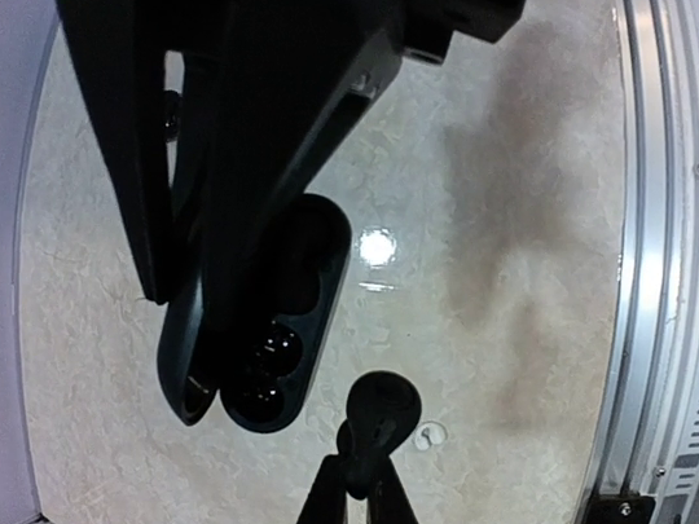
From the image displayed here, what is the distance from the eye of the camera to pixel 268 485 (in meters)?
0.402

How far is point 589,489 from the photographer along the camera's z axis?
325 mm

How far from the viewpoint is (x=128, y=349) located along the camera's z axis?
44.2 centimetres

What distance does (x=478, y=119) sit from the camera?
0.347 metres

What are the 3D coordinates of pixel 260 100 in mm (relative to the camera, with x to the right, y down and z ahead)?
(-14, -25, 63)

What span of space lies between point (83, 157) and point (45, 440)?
399 millimetres

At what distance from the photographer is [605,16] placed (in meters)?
0.313

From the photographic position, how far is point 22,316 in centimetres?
49.5

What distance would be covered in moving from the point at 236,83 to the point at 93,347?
0.504 meters

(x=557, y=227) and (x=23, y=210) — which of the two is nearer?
(x=557, y=227)

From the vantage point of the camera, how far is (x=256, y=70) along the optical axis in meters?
0.060

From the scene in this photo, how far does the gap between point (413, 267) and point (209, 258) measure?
289mm

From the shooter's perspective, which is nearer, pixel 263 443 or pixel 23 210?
pixel 263 443

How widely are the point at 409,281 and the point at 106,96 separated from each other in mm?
315

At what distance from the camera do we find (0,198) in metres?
0.484

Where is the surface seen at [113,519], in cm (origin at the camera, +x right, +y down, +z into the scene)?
(-31.6, 34.7, 46.4)

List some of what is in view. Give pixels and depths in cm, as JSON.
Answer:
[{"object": "open charging case", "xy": [284, 331], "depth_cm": 11.3}]

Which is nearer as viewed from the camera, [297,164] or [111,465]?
[297,164]
